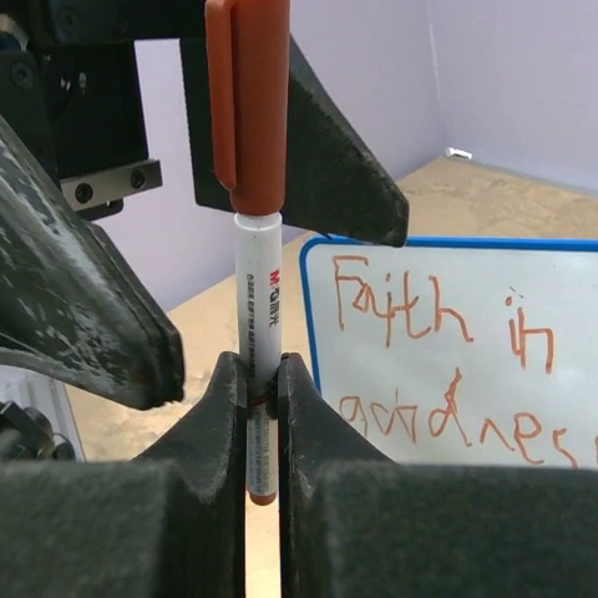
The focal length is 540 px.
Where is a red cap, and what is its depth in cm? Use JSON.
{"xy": [247, 148], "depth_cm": 9.6}
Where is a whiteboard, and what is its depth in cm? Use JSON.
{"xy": [533, 354], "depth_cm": 33.3}
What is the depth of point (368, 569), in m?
0.03
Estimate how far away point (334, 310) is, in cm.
41.1
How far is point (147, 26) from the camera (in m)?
0.15
